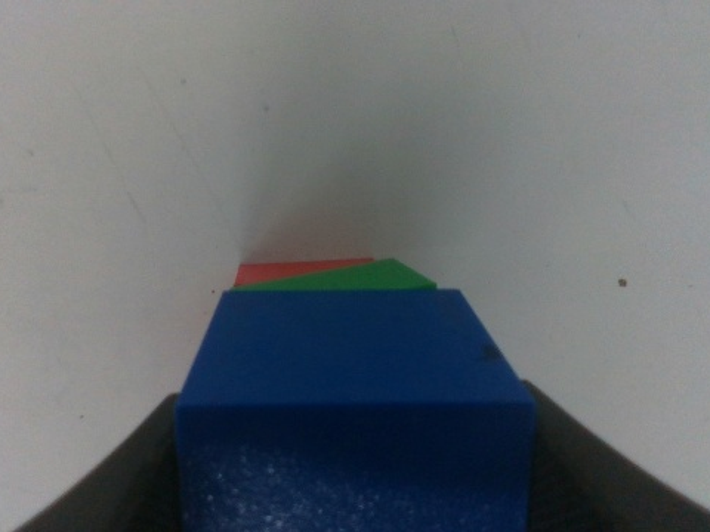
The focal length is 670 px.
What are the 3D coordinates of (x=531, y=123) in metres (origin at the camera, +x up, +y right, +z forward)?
(0.052, 0.065, 0.249)

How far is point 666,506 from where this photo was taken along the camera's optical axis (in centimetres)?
7.9

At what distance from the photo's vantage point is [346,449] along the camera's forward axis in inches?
3.82

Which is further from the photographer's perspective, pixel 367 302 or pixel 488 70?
pixel 488 70

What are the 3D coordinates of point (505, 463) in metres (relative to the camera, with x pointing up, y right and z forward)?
(-0.029, 0.022, 0.101)

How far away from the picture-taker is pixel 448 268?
251mm

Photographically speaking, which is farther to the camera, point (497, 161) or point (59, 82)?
point (497, 161)

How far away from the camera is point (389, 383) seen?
0.349 ft

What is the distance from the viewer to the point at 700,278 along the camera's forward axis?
10.53 inches

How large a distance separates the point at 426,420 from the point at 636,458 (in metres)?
0.207

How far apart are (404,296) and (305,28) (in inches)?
4.72

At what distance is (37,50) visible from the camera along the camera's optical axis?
0.219 meters

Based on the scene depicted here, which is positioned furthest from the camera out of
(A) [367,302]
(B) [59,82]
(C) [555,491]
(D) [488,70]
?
(D) [488,70]

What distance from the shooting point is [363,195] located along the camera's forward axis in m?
0.243

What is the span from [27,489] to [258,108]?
0.160 meters

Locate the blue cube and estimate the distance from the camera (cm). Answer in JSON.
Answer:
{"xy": [351, 407], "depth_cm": 9.9}

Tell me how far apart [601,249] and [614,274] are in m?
0.011

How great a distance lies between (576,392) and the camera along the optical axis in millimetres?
265
